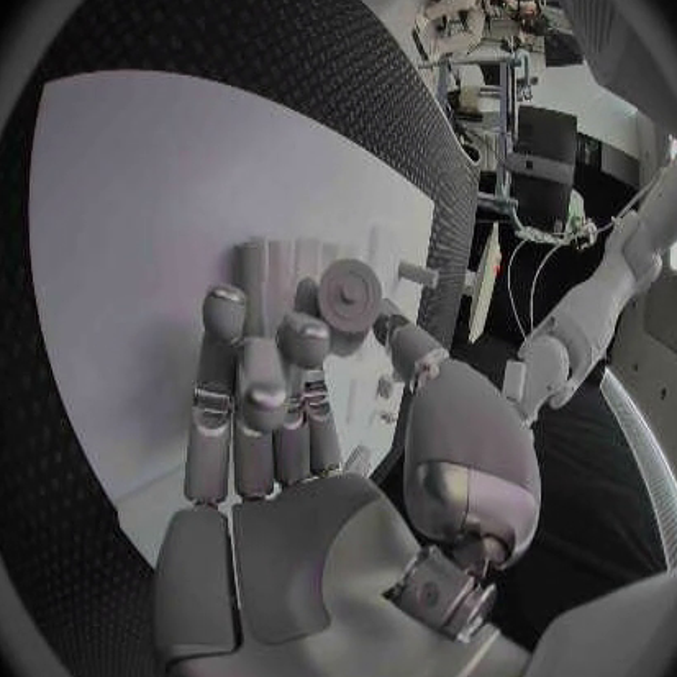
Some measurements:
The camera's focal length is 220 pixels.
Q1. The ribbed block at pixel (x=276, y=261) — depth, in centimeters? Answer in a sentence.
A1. The ribbed block at pixel (x=276, y=261) appears at a camera distance of 12.3 cm.

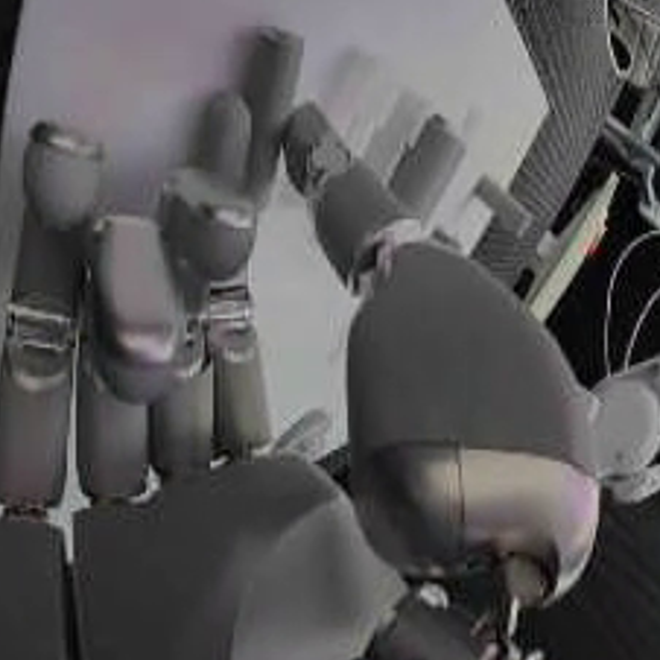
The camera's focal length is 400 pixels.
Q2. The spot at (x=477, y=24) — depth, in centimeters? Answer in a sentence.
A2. The spot at (x=477, y=24) appears at a camera distance of 17.5 cm.

